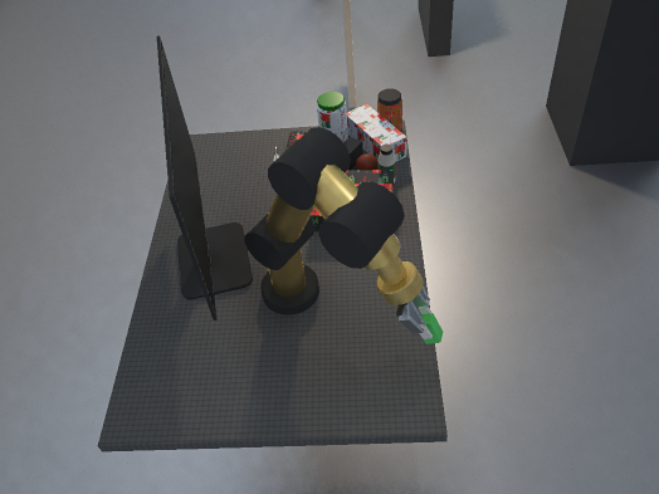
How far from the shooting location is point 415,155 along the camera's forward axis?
2.839 meters

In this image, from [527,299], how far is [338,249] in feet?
4.585

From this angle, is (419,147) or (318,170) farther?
(419,147)

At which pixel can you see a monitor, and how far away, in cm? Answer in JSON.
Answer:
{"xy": [182, 197], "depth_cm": 114.8}

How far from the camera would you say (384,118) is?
1773 millimetres

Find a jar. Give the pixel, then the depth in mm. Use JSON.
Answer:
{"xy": [390, 107], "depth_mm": 1762}

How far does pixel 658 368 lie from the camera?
6.678ft

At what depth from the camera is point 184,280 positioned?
4.935 feet

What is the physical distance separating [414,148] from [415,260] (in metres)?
1.458

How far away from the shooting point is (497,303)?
2.255m

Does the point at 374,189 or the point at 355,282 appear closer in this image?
the point at 374,189

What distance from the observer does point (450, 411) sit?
199.0cm

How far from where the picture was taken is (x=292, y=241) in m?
1.281

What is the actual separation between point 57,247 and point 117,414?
1550 mm

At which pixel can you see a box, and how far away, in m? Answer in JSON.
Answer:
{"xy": [375, 132], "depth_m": 1.734}

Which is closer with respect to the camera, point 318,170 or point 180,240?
point 318,170

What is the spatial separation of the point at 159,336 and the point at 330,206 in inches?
23.28

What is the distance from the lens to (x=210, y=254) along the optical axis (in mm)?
1556

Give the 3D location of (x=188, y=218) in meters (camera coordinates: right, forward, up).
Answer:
(-0.260, 1.157, 0.053)

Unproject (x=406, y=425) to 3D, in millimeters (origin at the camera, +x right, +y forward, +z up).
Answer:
(149, 1224, -343)
